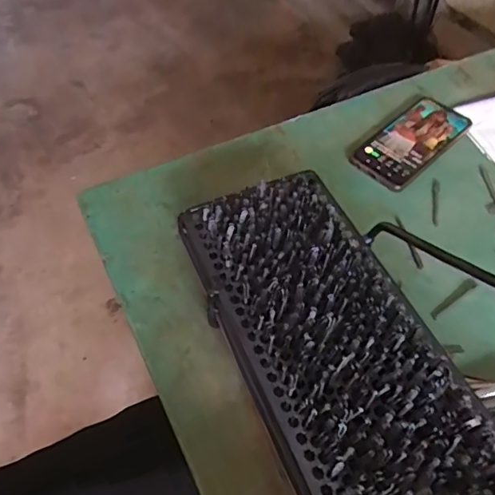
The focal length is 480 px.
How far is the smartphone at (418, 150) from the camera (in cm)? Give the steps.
Opposite edges: (371, 177), (450, 107)
Physical span across the line of sight ≈ 13.1 cm
Span in pixels = √((450 - 371)² + (177 - 107)²) = 106 px
Distance from the camera = focal length × physical span / span in pixels = 480 × 13.1 / 106 = 59.3 cm
